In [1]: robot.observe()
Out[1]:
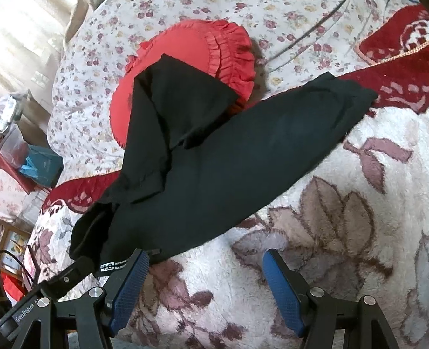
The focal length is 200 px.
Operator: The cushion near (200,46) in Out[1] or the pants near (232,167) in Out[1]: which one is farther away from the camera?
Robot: cushion
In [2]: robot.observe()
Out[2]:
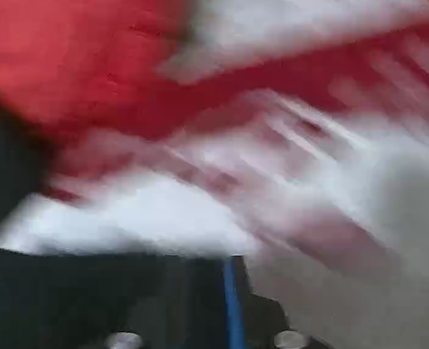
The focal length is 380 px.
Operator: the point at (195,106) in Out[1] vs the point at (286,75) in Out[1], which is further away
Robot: point at (286,75) in Out[1]
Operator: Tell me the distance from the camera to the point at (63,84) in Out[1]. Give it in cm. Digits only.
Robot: 55.2
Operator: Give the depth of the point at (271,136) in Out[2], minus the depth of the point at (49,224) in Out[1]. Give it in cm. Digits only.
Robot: -24.1
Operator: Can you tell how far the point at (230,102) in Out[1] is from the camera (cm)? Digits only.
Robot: 30.6
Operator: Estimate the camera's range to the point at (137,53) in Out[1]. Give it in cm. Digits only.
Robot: 45.5
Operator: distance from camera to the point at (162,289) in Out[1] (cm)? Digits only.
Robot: 19.2
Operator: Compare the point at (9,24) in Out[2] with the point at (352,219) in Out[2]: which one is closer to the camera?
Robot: point at (352,219) in Out[2]
